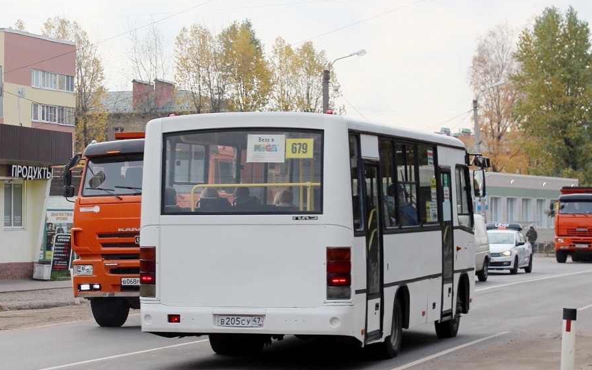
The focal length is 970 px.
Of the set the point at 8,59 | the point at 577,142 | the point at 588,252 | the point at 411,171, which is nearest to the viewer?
the point at 411,171

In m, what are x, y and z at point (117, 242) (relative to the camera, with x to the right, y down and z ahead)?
(-2.82, 0.90, 15.48)

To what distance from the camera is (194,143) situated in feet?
35.6

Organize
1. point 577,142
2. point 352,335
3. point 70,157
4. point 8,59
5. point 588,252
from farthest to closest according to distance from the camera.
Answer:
1. point 577,142
2. point 8,59
3. point 588,252
4. point 70,157
5. point 352,335

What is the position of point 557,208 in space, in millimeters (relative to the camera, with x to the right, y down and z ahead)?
(12247, 1108, 45504)

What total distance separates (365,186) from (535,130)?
64.7 metres

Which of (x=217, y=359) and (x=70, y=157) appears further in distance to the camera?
(x=70, y=157)

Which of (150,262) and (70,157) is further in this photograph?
(70,157)

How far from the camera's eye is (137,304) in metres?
16.2

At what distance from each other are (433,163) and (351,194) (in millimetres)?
3252

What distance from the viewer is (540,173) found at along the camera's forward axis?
3104 inches

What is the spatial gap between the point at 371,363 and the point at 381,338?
21.1 inches

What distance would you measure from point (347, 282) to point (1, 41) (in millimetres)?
55758

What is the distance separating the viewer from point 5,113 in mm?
64233

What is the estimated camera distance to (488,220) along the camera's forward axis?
65.8 metres

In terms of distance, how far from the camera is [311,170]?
10.4 meters

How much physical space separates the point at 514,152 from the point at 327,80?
158 feet

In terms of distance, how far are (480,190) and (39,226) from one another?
55.9ft

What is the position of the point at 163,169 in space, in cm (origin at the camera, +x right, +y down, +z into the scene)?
(-148, -17, 1092)

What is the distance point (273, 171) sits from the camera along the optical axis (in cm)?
1052

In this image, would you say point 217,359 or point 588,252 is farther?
point 588,252

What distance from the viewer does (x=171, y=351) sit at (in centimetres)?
1292

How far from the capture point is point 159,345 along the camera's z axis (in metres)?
13.6
